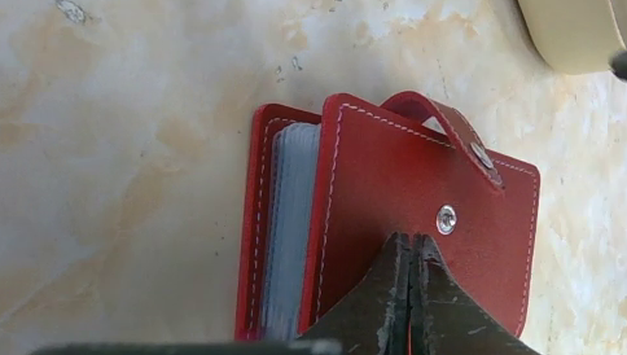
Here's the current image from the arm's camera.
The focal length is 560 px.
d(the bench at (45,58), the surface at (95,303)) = 5.0 cm.
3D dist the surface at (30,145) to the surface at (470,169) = 11.5 cm.
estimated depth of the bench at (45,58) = 12.0 cm.
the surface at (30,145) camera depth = 11.7 cm.
